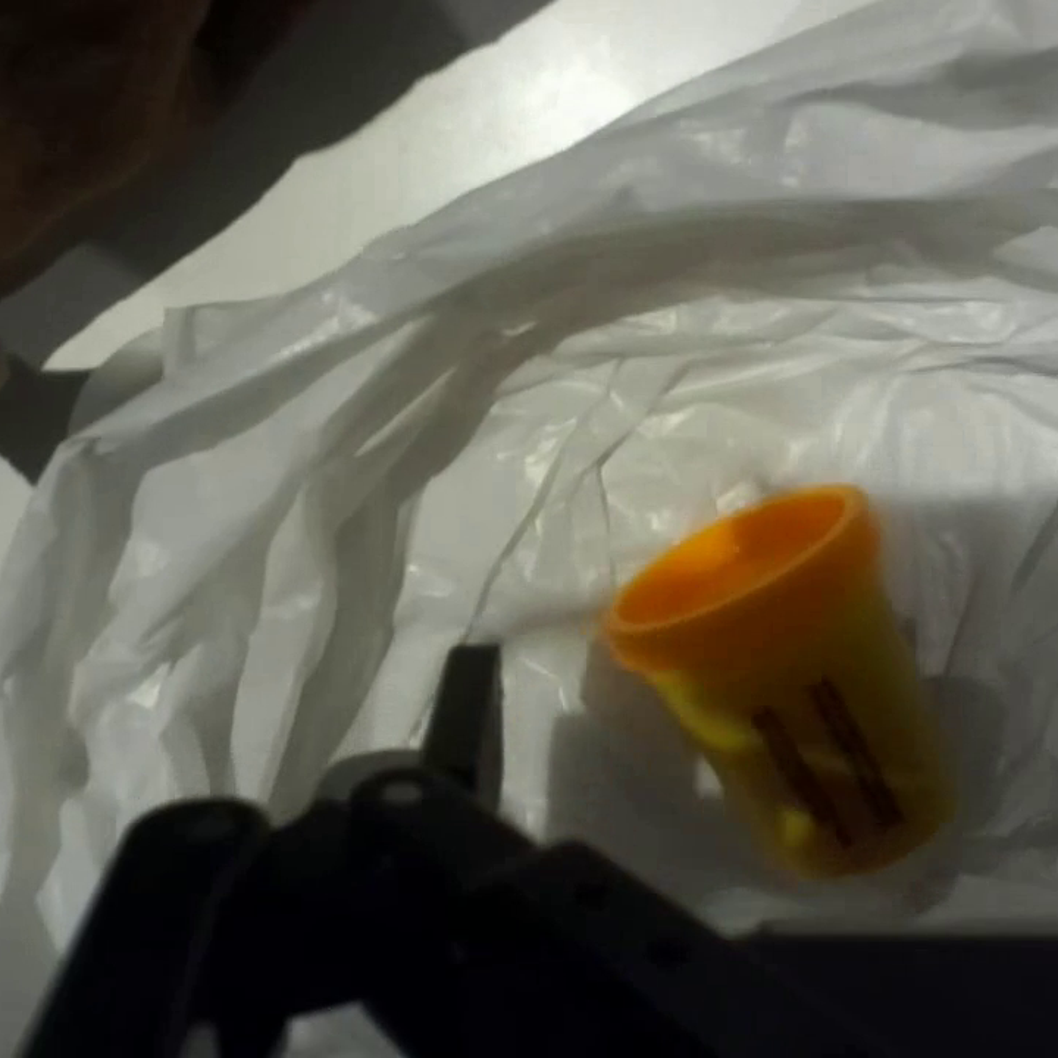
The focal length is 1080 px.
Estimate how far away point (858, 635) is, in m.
0.17
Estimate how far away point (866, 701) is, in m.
0.17
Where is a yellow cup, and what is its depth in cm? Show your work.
Pixel: (805, 704)
Opposite edges: (715, 521), (866, 873)
Apparent size = sqrt((866 - 715)^2 + (873 - 521)^2) = 383 px
True size ≈ 6.6 cm
Depth = focal length * true size / apparent size = 1080 * 6.6 / 383 = 18.6 cm
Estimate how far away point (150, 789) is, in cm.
20.1
